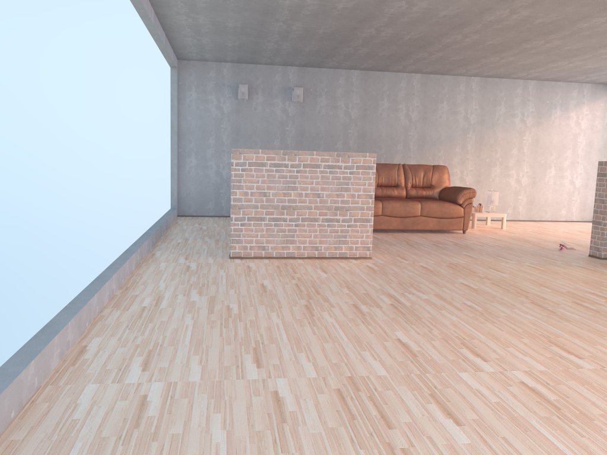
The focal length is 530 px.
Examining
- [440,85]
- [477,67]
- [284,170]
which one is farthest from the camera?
[440,85]

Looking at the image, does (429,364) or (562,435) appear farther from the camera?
(429,364)

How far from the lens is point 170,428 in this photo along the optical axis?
188cm

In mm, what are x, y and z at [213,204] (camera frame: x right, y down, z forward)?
(-1480, -383, 8607)

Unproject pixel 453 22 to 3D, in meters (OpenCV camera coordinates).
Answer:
(1.59, -2.18, 5.60)

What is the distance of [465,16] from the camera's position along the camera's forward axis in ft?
17.6

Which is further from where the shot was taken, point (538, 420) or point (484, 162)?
point (484, 162)

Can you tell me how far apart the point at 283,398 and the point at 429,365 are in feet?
2.62

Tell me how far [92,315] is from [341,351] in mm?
1467

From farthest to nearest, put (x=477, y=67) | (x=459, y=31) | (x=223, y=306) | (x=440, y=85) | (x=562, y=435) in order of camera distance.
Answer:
(x=440, y=85) → (x=477, y=67) → (x=459, y=31) → (x=223, y=306) → (x=562, y=435)

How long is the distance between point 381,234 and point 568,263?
2.40 metres

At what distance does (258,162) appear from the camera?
5.01 meters

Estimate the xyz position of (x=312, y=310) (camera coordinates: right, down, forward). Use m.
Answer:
(0.06, 0.54, 3.41)

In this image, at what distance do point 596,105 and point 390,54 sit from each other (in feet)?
14.7

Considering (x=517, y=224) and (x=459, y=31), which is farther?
(x=517, y=224)

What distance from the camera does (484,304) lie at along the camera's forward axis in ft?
12.1

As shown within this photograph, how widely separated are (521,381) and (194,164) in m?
6.90

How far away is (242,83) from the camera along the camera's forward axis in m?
8.26

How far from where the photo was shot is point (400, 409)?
82.0 inches

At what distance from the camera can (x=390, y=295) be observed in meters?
3.85

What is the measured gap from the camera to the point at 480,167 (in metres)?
9.21

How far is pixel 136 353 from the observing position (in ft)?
8.47

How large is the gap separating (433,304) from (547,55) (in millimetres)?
5096
